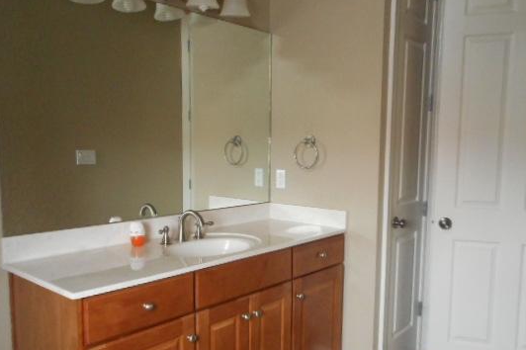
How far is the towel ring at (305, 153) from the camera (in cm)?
259.6
